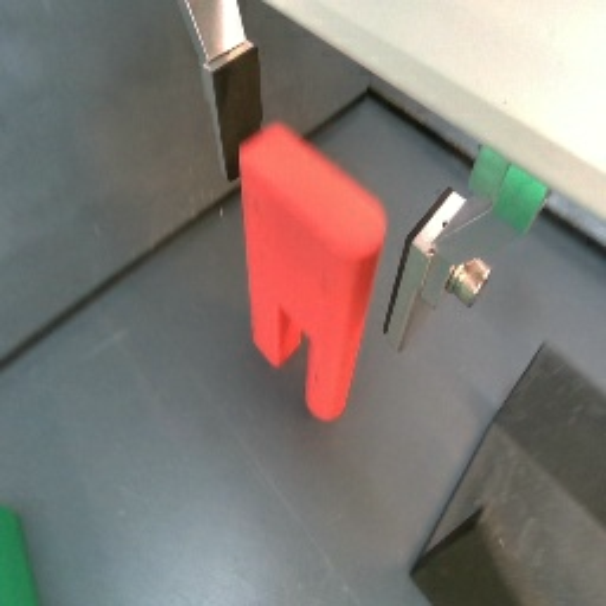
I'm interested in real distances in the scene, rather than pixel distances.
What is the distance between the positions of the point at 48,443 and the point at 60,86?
154mm

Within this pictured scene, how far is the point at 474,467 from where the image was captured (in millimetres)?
187

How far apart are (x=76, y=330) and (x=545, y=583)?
267 millimetres

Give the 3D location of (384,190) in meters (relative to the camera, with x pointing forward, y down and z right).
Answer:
(0.293, -0.067, 0.071)

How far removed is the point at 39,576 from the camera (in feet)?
0.543

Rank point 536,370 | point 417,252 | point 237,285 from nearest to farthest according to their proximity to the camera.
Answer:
point 417,252 → point 536,370 → point 237,285

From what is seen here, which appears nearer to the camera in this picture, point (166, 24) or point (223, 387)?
point (223, 387)

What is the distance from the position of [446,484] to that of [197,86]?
24.6 cm

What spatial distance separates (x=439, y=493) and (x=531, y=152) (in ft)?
0.522

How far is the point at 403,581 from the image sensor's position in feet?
0.554

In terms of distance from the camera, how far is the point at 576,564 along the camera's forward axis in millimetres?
167

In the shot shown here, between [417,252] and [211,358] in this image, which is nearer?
[417,252]

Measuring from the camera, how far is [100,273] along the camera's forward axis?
0.231 m

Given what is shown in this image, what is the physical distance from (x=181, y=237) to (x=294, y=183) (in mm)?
149

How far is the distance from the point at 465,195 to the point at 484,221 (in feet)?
0.747

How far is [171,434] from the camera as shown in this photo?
0.198 m

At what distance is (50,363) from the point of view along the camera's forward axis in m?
0.215

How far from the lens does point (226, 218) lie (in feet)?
0.898

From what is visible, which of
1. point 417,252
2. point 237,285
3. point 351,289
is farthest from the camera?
point 237,285

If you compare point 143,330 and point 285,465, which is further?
point 143,330

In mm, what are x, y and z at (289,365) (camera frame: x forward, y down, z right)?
(219, 28, -4)

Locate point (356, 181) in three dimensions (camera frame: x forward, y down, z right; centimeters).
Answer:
(29.8, -7.4, 4.9)

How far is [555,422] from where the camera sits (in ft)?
0.602
